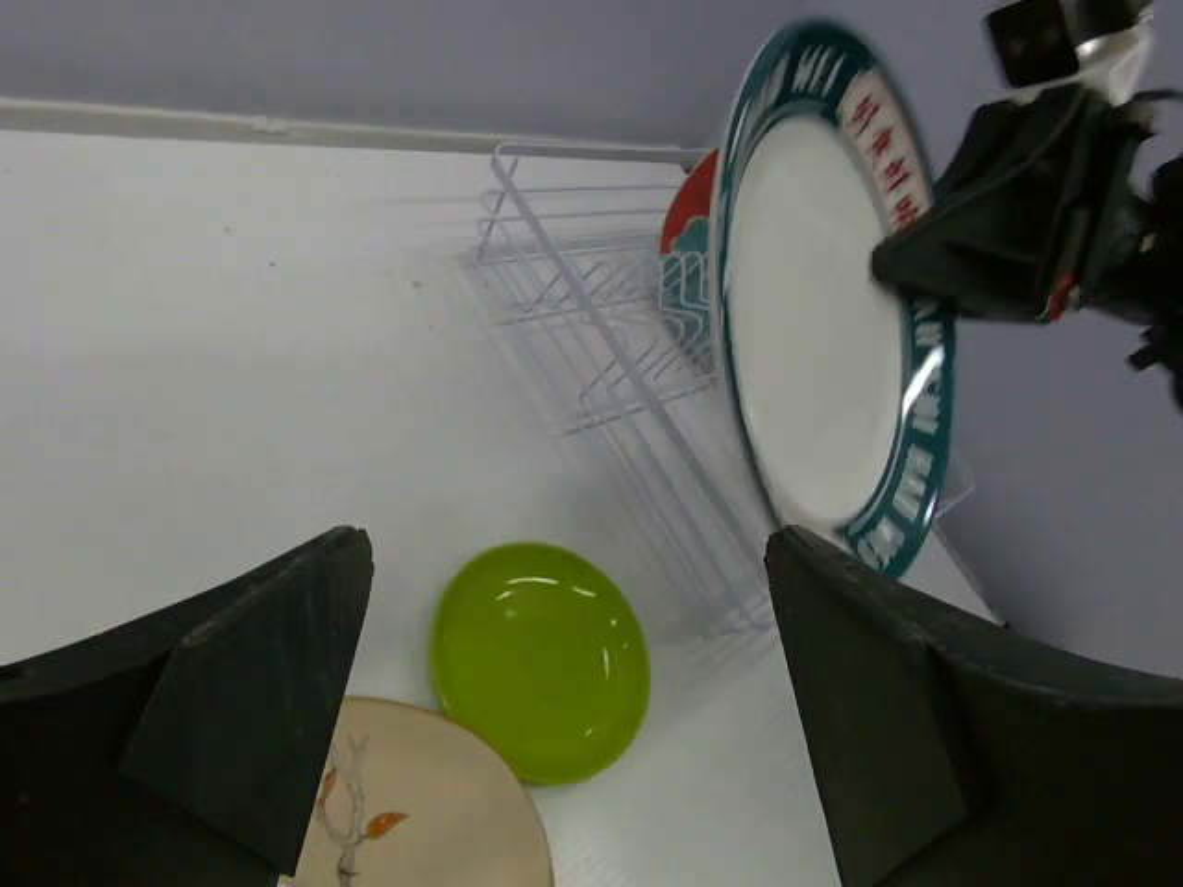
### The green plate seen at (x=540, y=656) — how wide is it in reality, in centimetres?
14.9 centimetres.

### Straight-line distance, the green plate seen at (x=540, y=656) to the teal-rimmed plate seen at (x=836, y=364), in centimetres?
27.0 centimetres.

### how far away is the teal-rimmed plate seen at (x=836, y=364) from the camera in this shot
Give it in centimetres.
28.6 centimetres.

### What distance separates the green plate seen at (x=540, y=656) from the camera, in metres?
0.457 metres.

